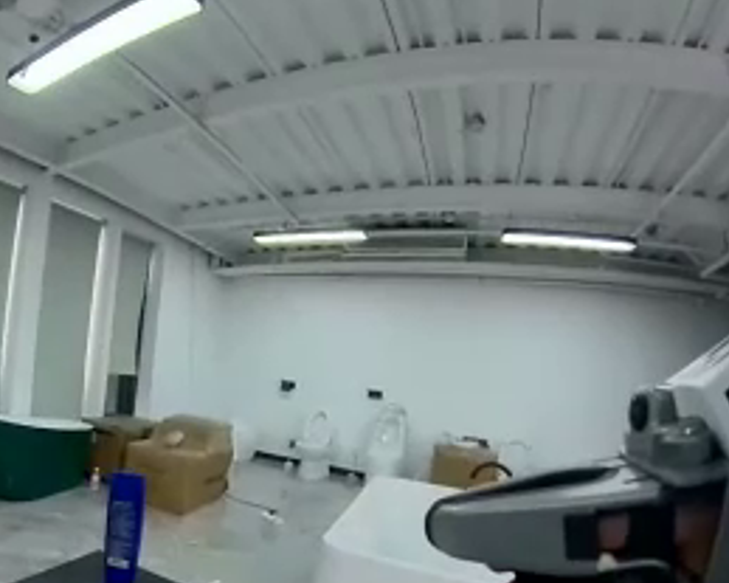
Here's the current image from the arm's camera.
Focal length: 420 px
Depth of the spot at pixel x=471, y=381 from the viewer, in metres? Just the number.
5.09

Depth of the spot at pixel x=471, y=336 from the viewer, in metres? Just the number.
5.21

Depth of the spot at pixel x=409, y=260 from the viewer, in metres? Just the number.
5.10

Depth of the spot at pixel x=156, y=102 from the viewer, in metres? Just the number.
2.63

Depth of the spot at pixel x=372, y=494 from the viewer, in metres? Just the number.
2.19

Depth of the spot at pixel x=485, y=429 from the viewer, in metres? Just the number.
4.94

